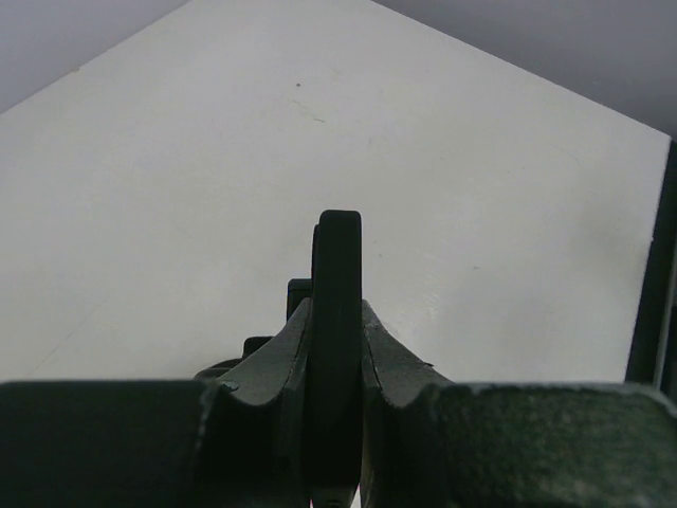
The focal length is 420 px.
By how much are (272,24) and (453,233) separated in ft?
1.354

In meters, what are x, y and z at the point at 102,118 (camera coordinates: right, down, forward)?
(-0.275, -0.164, 0.472)

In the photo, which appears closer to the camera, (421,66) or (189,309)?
(189,309)

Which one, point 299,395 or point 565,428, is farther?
point 299,395

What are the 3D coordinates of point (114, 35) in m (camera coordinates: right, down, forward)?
(-0.293, -0.291, 0.530)

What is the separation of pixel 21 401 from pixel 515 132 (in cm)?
60.5

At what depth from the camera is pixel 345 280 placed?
109 millimetres

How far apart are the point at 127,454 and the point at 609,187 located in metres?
0.615

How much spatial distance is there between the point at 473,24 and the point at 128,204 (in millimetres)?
589

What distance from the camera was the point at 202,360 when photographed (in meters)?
0.352

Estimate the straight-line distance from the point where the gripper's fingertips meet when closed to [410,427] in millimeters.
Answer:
106

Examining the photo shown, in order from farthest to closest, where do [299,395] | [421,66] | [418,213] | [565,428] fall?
[421,66]
[418,213]
[299,395]
[565,428]

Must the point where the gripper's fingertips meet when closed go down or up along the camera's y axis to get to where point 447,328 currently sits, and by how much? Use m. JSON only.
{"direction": "down", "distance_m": 0.047}

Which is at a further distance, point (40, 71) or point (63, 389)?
point (40, 71)

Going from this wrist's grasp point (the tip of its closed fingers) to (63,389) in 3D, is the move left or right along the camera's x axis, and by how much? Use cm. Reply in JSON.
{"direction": "left", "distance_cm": 2.2}

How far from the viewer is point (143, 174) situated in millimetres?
440

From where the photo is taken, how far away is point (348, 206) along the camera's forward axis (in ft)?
1.485

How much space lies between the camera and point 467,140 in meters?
0.531

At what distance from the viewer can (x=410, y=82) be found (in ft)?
1.886

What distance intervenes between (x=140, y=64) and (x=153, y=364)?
1.298 ft

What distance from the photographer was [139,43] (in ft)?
1.782

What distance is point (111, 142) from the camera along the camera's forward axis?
45.5cm

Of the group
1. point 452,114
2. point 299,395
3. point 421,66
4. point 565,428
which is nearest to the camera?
point 565,428

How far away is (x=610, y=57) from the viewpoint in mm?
602

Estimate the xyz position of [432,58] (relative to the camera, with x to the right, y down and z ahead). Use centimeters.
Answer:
(13.4, -29.8, 60.8)

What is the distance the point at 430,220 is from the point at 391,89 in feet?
0.713

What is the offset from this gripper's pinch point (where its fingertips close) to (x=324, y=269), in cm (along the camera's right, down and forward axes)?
(-0.3, -1.5, -3.8)
